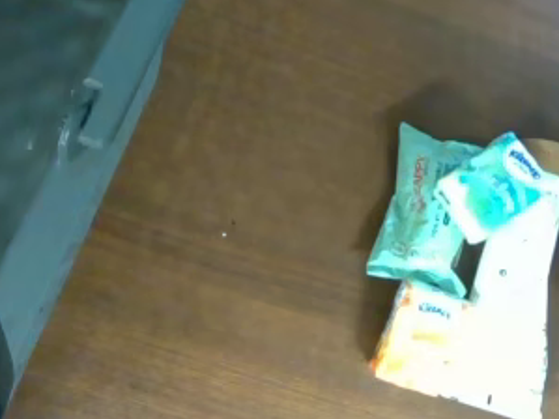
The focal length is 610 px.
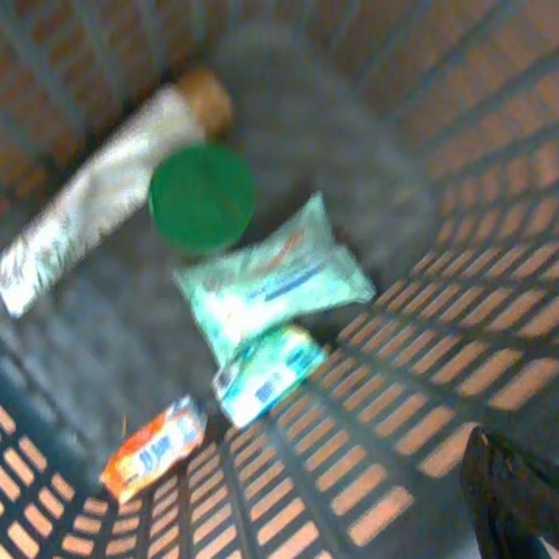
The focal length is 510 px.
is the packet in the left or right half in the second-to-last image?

Right

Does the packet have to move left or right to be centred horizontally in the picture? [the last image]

Right

